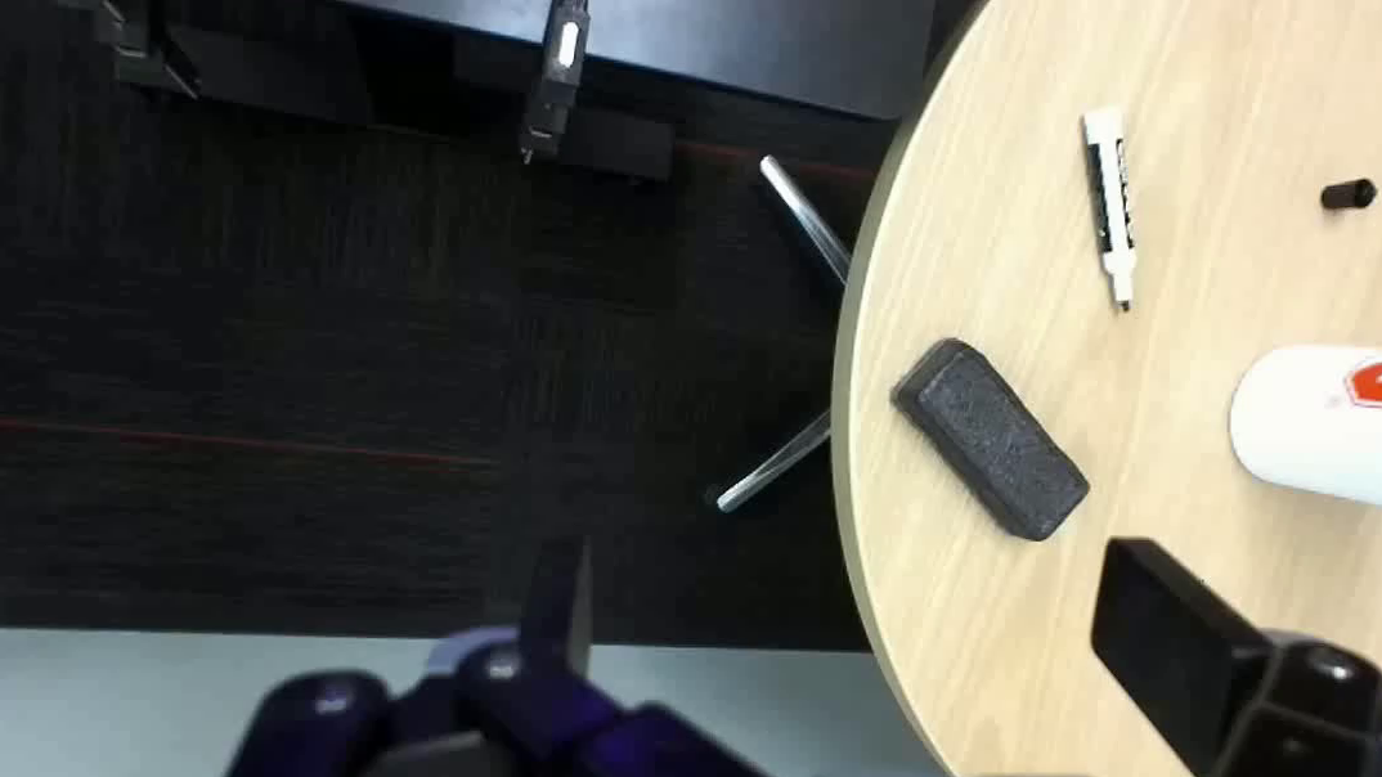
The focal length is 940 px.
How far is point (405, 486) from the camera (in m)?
1.19
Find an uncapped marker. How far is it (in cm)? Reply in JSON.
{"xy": [1109, 207], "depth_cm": 55.0}
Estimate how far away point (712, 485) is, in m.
1.27
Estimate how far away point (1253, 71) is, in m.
0.57
